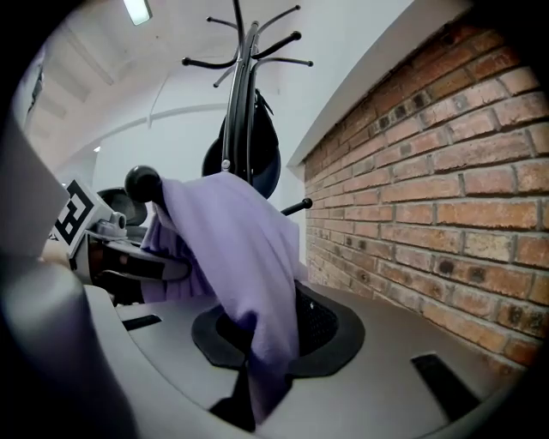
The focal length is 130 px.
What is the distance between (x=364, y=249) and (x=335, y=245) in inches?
7.39

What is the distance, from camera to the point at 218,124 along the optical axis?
1.002m

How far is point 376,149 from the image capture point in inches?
13.31

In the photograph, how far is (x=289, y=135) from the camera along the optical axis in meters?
0.777

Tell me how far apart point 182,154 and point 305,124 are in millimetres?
1093

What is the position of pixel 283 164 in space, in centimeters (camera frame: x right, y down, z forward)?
(4.0, -43.0, 98.6)

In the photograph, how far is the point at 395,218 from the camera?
0.971ft

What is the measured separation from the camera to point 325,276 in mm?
680

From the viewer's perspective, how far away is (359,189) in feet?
1.429

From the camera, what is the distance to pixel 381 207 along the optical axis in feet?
1.130

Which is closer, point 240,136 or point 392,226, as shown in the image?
point 240,136

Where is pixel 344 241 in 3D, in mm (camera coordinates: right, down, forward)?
(290, 103, 531)

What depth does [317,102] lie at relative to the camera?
0.399 metres

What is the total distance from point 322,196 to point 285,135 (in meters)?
0.552

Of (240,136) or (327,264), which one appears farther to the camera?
(327,264)

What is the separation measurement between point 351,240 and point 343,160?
34.9cm

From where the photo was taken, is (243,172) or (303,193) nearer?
(243,172)
